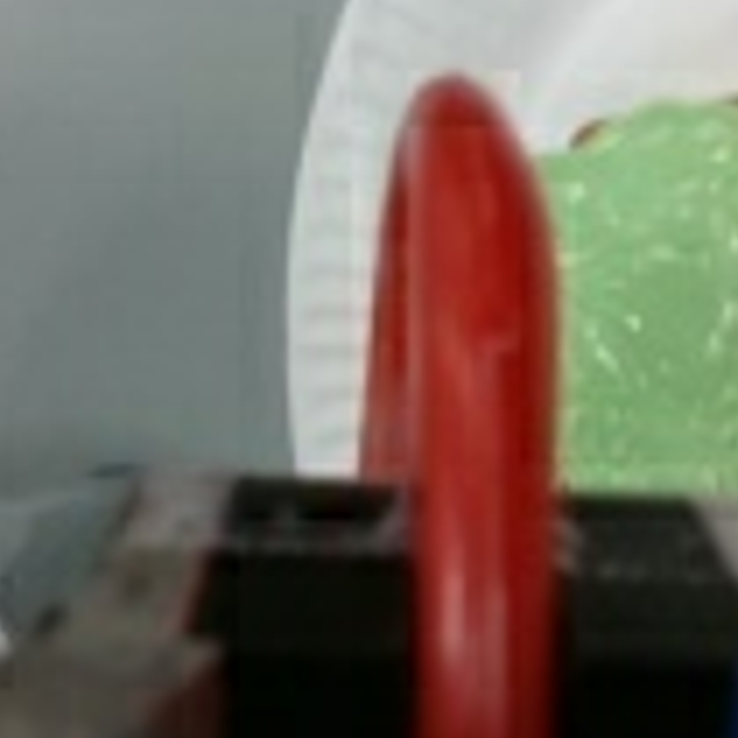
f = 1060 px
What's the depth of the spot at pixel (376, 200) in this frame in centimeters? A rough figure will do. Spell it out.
twenty-two centimetres
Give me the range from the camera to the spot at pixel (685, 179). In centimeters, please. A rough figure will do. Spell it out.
sixteen centimetres
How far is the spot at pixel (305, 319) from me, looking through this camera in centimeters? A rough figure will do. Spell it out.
twenty-three centimetres
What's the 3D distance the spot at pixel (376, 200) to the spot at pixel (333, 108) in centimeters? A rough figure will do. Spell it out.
two centimetres
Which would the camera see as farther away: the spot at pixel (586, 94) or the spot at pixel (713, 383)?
the spot at pixel (586, 94)
